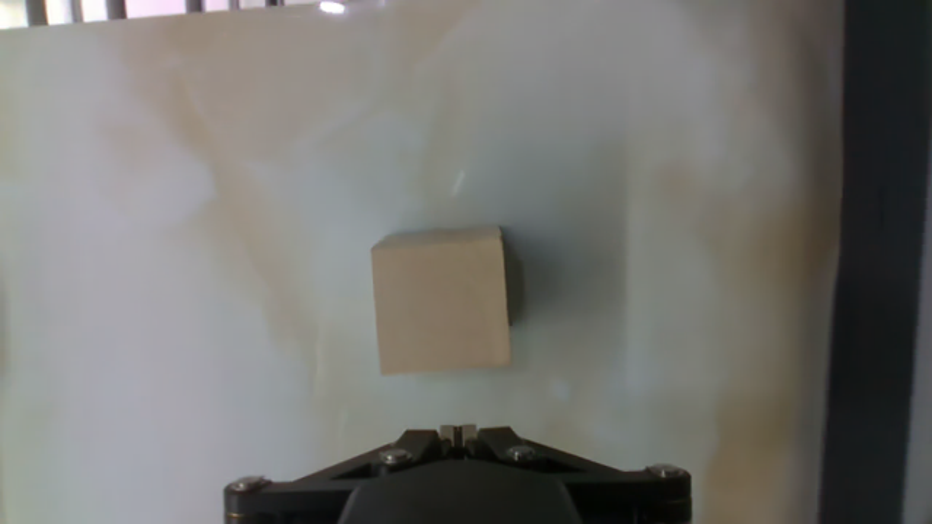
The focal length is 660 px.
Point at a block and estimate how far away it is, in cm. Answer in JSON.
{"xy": [439, 268], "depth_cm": 29.0}
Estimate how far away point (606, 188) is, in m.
0.35
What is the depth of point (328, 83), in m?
0.34
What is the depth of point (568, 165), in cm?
34.4
